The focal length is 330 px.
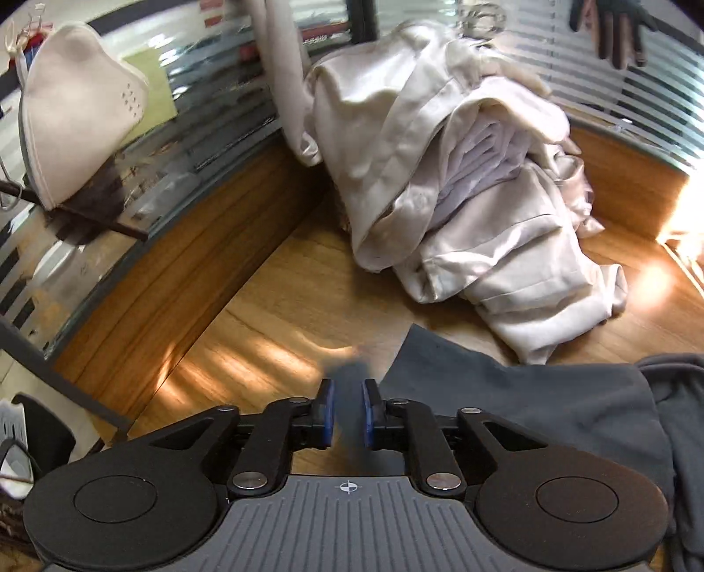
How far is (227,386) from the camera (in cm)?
32.2

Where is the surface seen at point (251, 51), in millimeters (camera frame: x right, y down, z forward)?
(-124, -297, 296)

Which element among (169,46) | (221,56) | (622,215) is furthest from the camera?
(622,215)

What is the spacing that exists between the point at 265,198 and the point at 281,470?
1.229ft

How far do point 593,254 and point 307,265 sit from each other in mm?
406

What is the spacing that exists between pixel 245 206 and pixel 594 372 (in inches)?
16.57

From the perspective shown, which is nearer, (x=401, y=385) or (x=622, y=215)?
(x=401, y=385)

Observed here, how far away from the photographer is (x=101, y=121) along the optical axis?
0.509 ft

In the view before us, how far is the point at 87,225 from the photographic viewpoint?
8.04 inches

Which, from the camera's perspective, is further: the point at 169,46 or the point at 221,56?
the point at 221,56

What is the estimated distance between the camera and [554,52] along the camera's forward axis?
11.36 inches

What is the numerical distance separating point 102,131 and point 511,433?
28.3 cm

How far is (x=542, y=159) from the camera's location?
30.6cm

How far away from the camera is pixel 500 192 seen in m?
0.31

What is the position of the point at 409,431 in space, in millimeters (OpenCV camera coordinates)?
(14, 34, 79)

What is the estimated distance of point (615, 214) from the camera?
41.2 cm

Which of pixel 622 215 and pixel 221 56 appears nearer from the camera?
pixel 221 56

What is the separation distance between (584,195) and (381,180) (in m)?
0.28

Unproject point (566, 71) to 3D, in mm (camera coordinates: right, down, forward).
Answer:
(294, -318, 302)

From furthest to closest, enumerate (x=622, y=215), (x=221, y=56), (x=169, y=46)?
1. (x=622, y=215)
2. (x=221, y=56)
3. (x=169, y=46)

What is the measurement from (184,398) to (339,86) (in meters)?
0.36

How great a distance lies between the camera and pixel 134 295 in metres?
0.27

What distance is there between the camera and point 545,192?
0.995 feet
